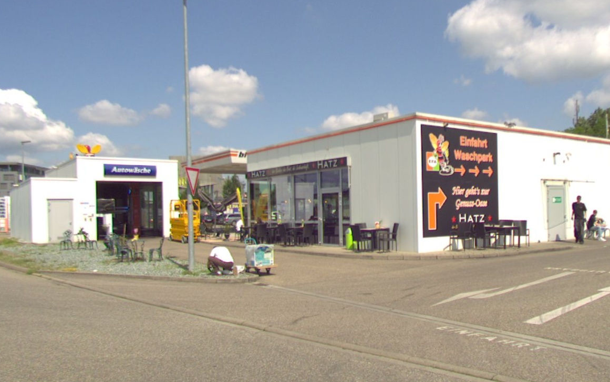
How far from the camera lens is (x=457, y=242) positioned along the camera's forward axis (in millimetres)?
17413

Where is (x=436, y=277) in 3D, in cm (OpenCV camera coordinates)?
(305, 193, 1186)

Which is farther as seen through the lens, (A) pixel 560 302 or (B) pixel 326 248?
(B) pixel 326 248

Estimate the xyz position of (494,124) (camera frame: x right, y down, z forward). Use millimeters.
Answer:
(6944, -2362, 18705)

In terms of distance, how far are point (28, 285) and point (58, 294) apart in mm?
2279

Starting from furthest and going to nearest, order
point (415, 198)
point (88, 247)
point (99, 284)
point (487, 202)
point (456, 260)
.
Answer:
point (88, 247) → point (487, 202) → point (415, 198) → point (456, 260) → point (99, 284)

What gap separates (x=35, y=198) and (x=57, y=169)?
6.58 m

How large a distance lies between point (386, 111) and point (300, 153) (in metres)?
4.19

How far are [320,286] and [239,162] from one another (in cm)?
2450

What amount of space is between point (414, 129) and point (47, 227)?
2070 centimetres

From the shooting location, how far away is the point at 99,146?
130 ft

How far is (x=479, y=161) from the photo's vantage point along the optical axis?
1824cm

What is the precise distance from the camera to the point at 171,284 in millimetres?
12366

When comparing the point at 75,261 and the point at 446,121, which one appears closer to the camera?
the point at 446,121

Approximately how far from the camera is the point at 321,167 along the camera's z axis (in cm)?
2068

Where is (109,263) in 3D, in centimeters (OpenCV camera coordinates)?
(-612, 222, 1708)

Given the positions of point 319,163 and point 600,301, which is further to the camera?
point 319,163

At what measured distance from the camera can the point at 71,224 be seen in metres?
28.9

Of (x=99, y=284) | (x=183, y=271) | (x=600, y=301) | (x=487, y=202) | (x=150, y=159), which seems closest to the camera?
(x=600, y=301)

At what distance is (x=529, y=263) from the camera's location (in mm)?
13407

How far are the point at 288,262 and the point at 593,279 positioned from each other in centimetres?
919

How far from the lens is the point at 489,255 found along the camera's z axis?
15.7 meters

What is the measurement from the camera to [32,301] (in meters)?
10.4
